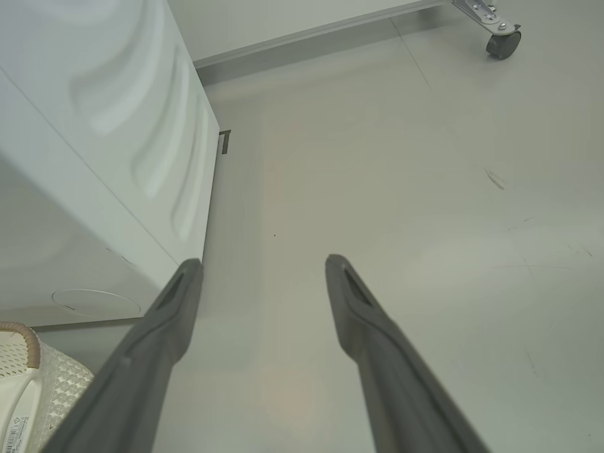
- Who's farther from the camera here, the black caster seen at (x=503, y=42) or pixel (x=313, y=31)?
- Pixel (x=313, y=31)
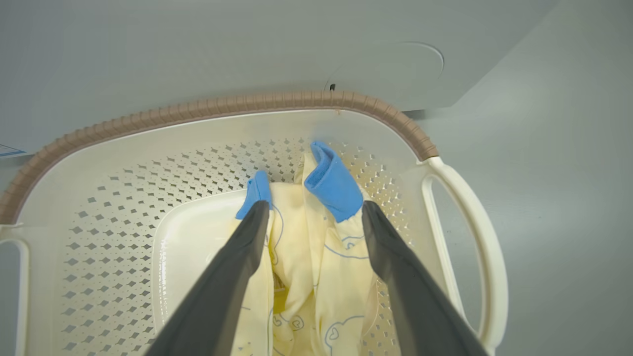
- Who's farther from the camera here, pixel (x=222, y=122) or pixel (x=472, y=116)?
- Pixel (x=472, y=116)
